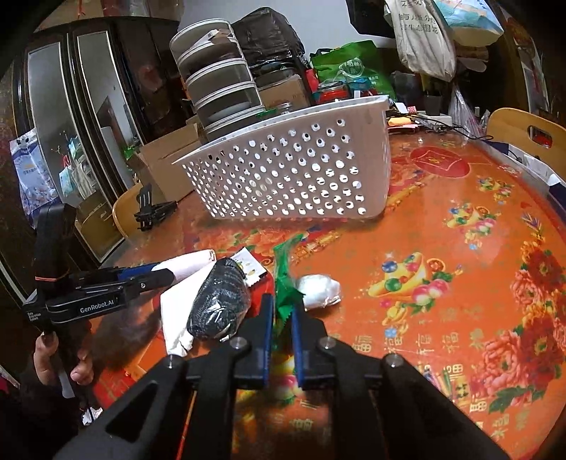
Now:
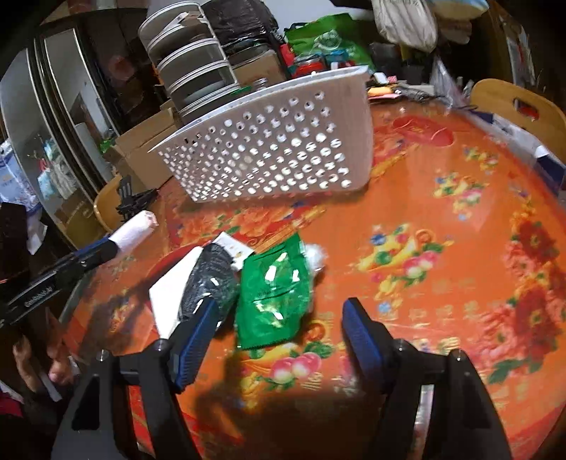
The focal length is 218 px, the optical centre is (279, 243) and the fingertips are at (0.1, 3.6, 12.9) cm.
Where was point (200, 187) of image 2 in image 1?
[219, 203]
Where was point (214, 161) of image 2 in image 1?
[235, 180]
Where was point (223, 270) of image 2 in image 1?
[236, 284]
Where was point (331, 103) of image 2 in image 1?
[352, 131]
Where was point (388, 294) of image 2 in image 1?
[396, 320]
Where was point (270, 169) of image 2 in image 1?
[289, 192]
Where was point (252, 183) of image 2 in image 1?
[271, 204]
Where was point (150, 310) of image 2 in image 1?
[159, 317]
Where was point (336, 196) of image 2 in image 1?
[351, 223]
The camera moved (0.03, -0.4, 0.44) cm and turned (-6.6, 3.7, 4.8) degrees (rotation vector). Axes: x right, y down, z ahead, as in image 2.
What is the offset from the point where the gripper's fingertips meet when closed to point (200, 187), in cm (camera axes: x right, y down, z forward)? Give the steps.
Same point in image 1: (219, 203)
Lens distortion: small
With the camera's turn undone = (219, 203) rotated by (6.6, -3.7, -4.8) degrees = (197, 181)
Shift in y = 181 − 187 = -6 px, too small to triangulate
Estimated depth ≈ 28.7 cm
Right of the camera ≈ -11.3 cm
Down from the camera ≈ -8.0 cm
Offset = (right, down, depth) − fingertips = (-11.3, -8.0, 28.7) − (0.1, 3.6, 12.9) = (-11.4, -11.6, 15.8) cm
Is that point where the fingertips would close? no
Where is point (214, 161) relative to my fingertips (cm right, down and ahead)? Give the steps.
Same point in image 1: (235, 180)
Lens distortion: small
With the camera's turn undone = (235, 180) rotated by (6.6, -3.7, -4.8) degrees = (211, 155)
Shift in y = 155 − 161 = -6 px, too small to triangulate
Estimated depth ≈ 23.1 cm
Right of the camera ≈ -7.5 cm
Down from the camera ≈ -9.4 cm
Offset = (right, down, depth) − fingertips = (-7.5, -9.4, 23.1) − (0.1, 3.6, 12.9) = (-7.6, -13.0, 10.2) cm
Is that point where the fingertips would close? no
